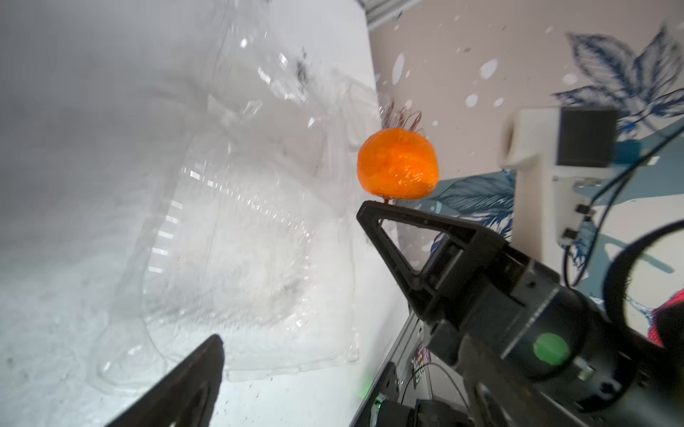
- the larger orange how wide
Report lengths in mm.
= 52
